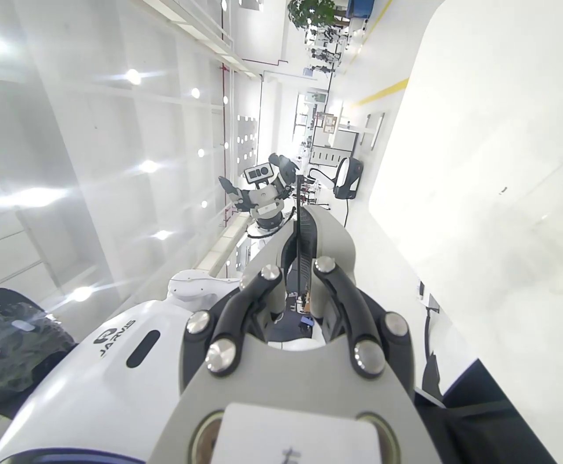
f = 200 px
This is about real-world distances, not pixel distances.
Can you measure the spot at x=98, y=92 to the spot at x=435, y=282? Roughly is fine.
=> Around 19 feet
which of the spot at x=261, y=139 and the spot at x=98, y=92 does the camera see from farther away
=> The spot at x=261, y=139
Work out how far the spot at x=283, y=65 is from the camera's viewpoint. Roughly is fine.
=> Around 20 feet
